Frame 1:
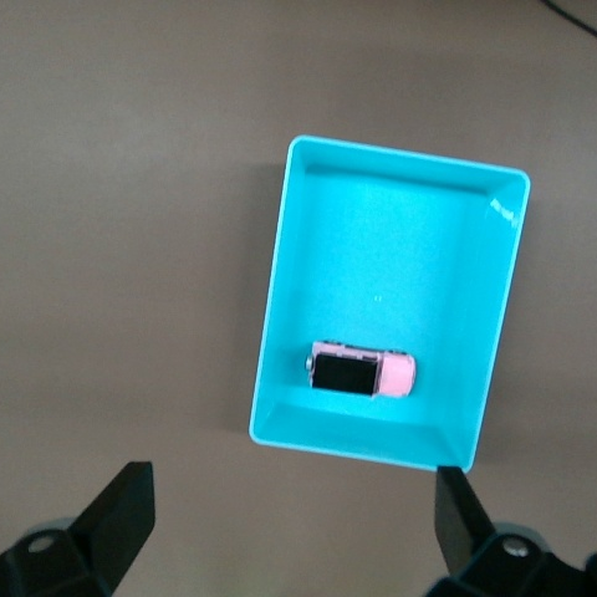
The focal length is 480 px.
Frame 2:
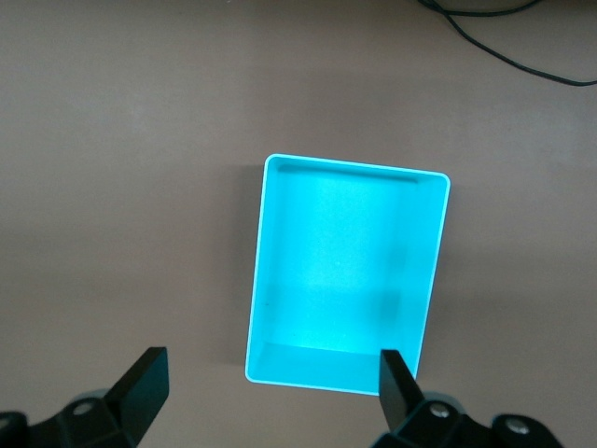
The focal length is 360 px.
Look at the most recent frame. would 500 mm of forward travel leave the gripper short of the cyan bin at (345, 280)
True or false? false
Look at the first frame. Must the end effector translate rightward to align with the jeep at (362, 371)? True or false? true
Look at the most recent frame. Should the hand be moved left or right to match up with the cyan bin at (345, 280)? right
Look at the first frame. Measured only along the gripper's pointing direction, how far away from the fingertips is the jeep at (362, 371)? approximately 380 mm
